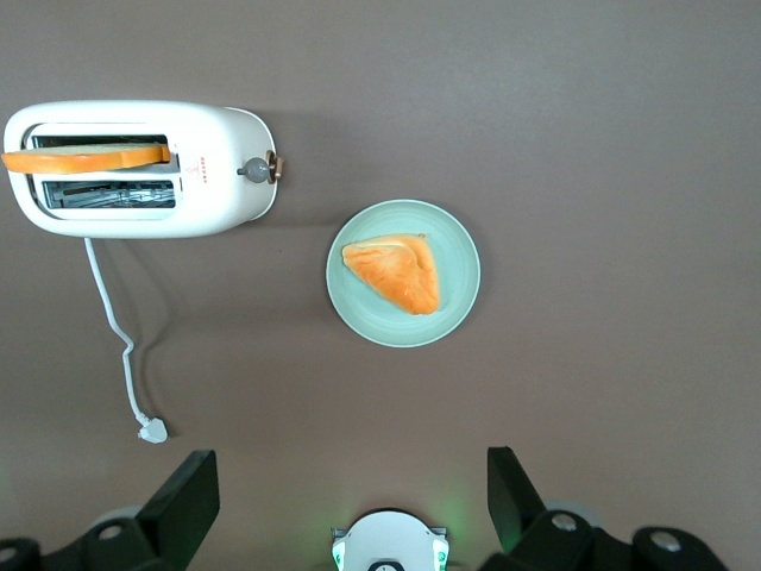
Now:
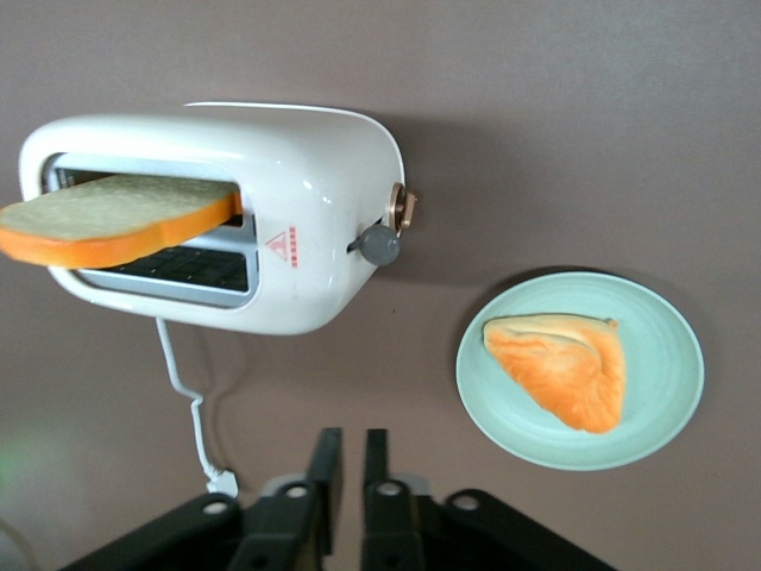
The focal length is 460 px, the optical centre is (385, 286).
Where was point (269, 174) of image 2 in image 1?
[185, 125]
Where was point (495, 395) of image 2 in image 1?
[358, 302]
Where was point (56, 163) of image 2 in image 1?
[32, 132]
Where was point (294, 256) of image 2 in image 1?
[204, 175]
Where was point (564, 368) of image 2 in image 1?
[393, 263]
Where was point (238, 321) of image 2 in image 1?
[167, 229]
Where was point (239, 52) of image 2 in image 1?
[151, 73]
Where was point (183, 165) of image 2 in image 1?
[129, 126]
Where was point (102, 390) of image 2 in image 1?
[33, 365]
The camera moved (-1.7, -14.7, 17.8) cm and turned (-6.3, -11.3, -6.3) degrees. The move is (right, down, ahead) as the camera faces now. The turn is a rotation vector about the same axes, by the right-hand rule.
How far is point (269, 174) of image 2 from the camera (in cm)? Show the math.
Same point in image 1: (185, 125)
Lens distortion: small
Without the rotation = (185, 125) rotated by (6.3, 11.3, 6.3) degrees = (300, 61)
Parallax in y = 61 - 174 = -113 px
Pixels from centre = 61 - 286 = -225 px
Depth = (focal length * move down - pixels from centre * move ahead) / parallax = (460 * (-14.7) - (-225) * 17.8) / (-113) = (-6762 - (-4005)) / (-113) = -2757 / (-113) = 24.4 cm
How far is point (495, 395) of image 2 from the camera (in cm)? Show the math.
Same point in image 1: (358, 302)
Lens distortion: small
Without the rotation = (358, 302) rotated by (6.3, 11.3, 6.3) degrees = (450, 253)
Parallax in y = 253 - 395 = -142 px
Pixels from centre = 253 - 286 = -33 px
Depth = (focal length * move down - pixels from centre * move ahead) / parallax = (460 * (-14.7) - (-33) * 17.8) / (-142) = (-6762 - (-587.4)) / (-142) = -6174.6 / (-142) = 43.5 cm
